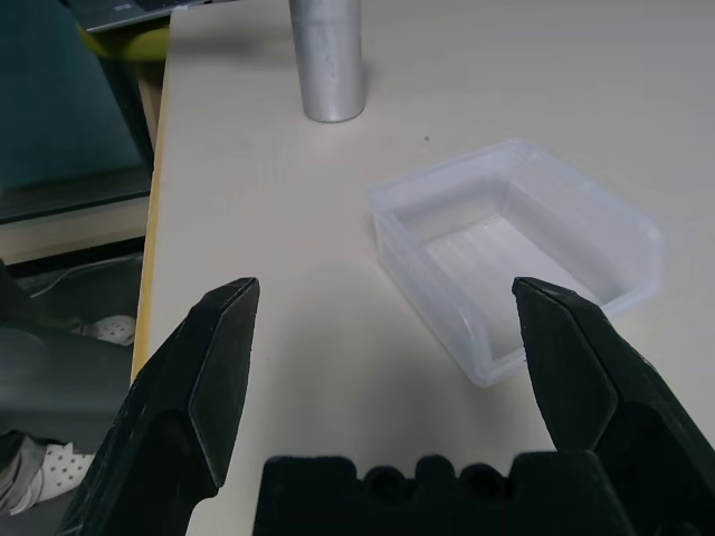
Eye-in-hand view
Query: How much distance separates the camera from point (560, 332)? No need to be exact. Tell me briefly.
Result: Close to 101 mm.
Query: Checking: how far is point (537, 334) from my camera right now? No need to be exact. Tell me briefly.
Result: Roughly 112 mm.
Query: Quick check: how far is point (537, 334) from point (318, 86)? No need to be exact. Answer in a sentence.
Result: It's about 297 mm.
Query: Camera-to-point (156, 297) range? No need to be exact. Tell me briefly.
Result: 237 mm, roughly.
Query: Tell me the distance between the camera and point (318, 86). No need to be exact. Tell me briefly.
Result: Around 351 mm.
Query: How distant is point (322, 496) from point (612, 344)? No need to be exact. Tell me briefly.
Result: Close to 67 mm.
Query: What depth does the camera see point (322, 496) at? No need to be exact. Tell me briefly.
Result: Roughly 57 mm.
